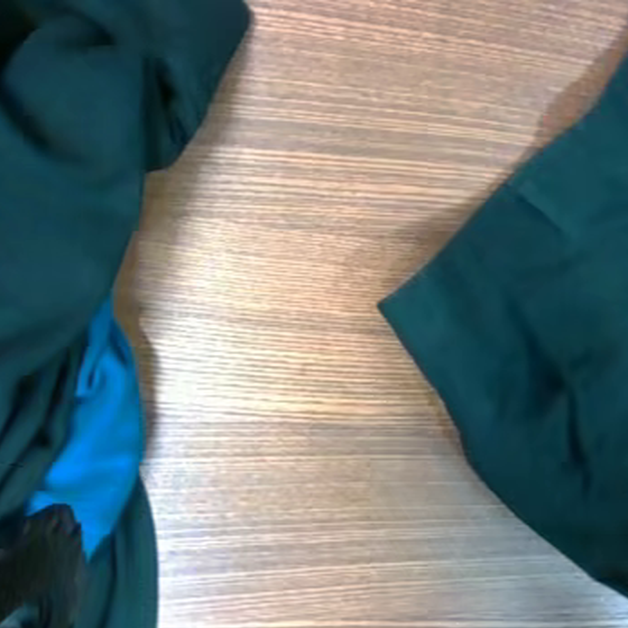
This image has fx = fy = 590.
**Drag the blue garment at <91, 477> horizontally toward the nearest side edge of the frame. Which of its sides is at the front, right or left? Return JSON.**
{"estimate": "left"}

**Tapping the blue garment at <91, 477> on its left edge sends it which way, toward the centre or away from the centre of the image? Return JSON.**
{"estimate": "toward the centre"}

